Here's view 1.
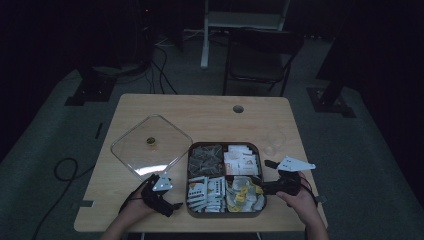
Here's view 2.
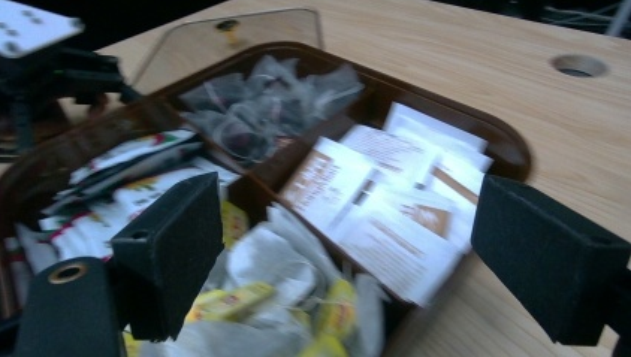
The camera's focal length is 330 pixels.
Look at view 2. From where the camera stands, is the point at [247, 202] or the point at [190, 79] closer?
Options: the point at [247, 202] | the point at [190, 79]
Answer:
the point at [247, 202]
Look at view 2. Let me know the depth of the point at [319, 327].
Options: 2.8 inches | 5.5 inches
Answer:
5.5 inches
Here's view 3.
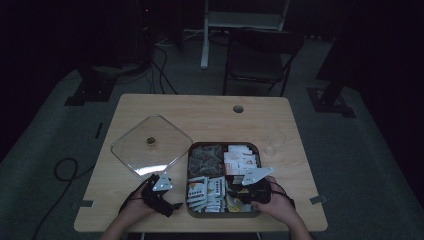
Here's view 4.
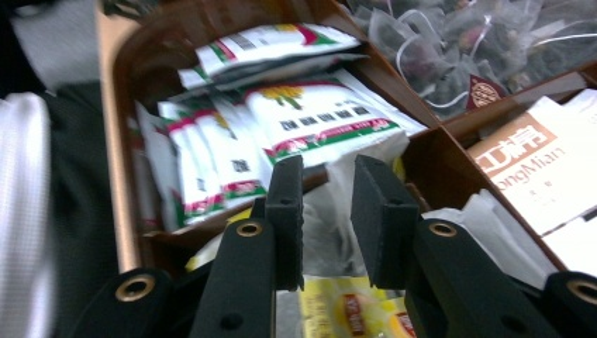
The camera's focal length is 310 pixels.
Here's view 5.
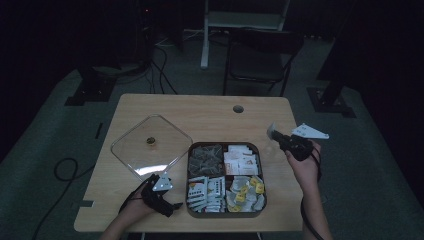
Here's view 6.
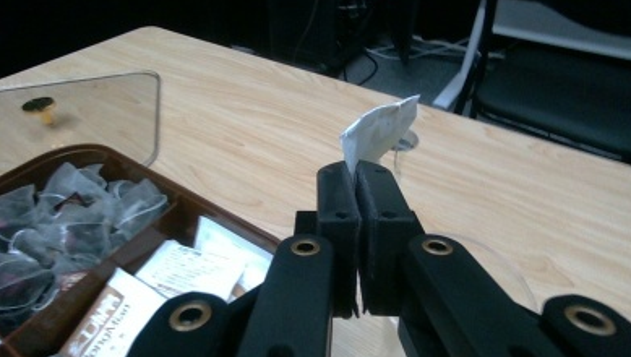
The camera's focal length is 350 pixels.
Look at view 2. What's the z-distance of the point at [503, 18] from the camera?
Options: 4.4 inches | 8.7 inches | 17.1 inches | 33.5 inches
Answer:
17.1 inches
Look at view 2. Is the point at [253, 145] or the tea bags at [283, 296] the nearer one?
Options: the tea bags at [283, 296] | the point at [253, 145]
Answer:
the tea bags at [283, 296]
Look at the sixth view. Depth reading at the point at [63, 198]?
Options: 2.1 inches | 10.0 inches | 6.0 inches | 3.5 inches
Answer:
10.0 inches
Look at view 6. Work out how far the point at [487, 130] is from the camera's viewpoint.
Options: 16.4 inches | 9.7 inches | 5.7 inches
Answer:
16.4 inches
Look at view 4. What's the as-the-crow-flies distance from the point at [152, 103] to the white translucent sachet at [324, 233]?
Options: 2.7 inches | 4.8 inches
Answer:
4.8 inches
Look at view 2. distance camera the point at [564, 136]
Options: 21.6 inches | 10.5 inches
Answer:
10.5 inches
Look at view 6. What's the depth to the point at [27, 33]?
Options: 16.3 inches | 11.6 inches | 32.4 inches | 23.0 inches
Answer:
32.4 inches
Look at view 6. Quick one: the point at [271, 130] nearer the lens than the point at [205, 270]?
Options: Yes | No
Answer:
No
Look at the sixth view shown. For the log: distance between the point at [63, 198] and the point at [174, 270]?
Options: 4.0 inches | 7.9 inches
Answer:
4.0 inches
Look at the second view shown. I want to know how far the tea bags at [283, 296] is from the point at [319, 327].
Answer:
0.8 inches
